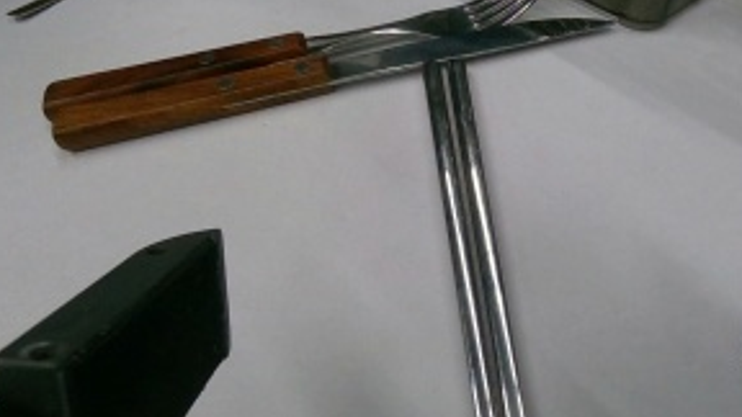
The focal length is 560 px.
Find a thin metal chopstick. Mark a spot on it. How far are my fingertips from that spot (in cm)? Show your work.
Where the fingertips would meet: at (474, 241), depth ~ 11.2 cm
Thin metal chopstick: at (493, 369), depth ~ 13.2 cm
Forward = object depth - fingertip depth = 13.2 - 11.2 = 2.0 cm
Right of the fingertips ~ 0.6 cm
Down from the fingertips ~ 3.1 cm
Straight-line distance = sqrt(forward**2 + right**2 + down**2) = sqrt(2.0**2 + 0.6**2 + 3.1**2) = 3.7 cm
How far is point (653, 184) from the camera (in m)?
0.164
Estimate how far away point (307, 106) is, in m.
0.201
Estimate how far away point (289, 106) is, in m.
0.202
